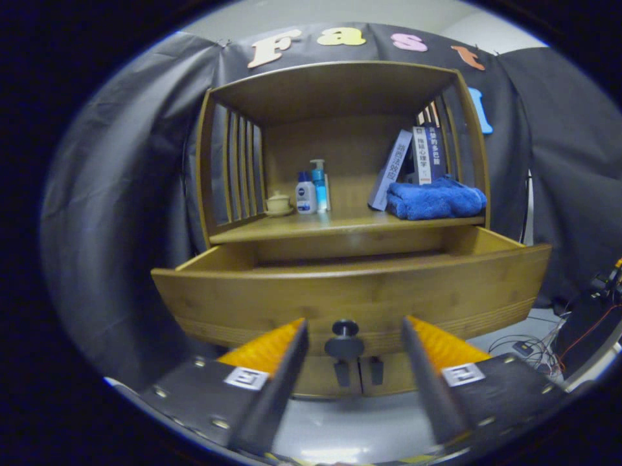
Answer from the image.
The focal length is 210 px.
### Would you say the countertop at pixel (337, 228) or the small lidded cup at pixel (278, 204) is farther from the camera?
the small lidded cup

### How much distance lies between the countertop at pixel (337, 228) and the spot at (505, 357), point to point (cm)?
approximately 31.5 cm

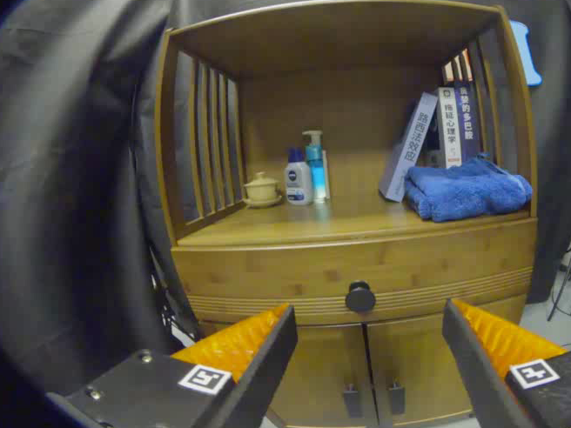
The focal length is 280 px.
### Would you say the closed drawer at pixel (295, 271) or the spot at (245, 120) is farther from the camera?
the spot at (245, 120)

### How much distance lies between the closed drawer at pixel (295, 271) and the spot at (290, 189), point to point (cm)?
approximately 30.1 cm

